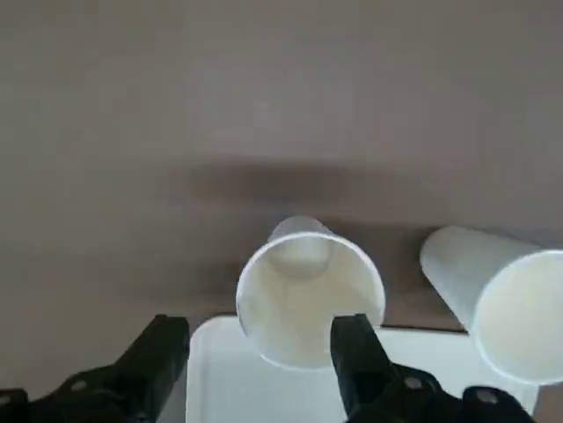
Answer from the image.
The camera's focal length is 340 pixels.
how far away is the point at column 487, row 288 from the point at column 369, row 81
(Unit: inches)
6.6 inches
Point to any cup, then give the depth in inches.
column 308, row 295, 10.0 inches
